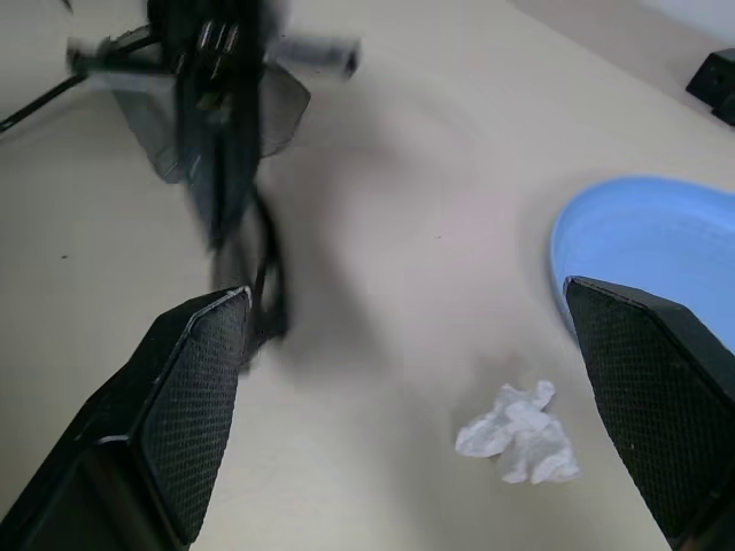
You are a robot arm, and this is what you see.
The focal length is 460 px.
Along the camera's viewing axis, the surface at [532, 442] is 21 centimetres out.
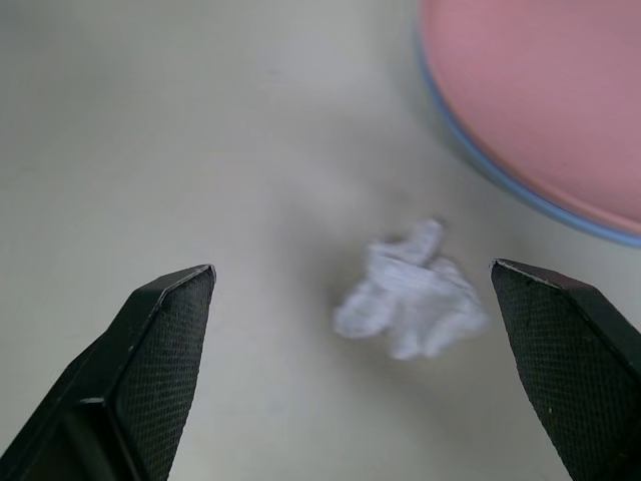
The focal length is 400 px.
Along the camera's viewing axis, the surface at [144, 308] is 7 centimetres out.
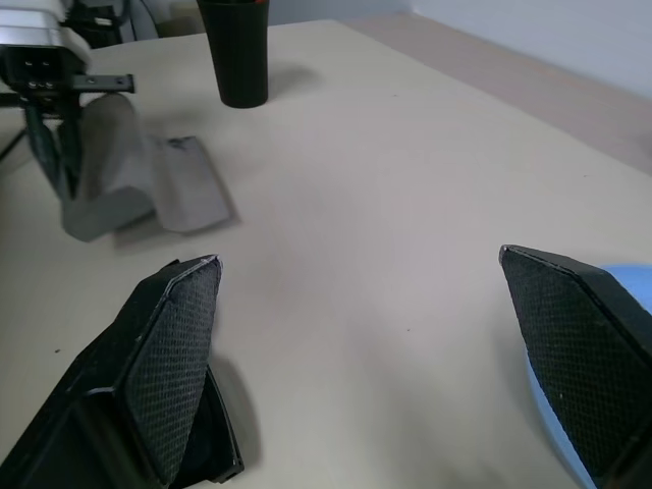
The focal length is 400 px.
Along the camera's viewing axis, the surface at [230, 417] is 22 centimetres out.
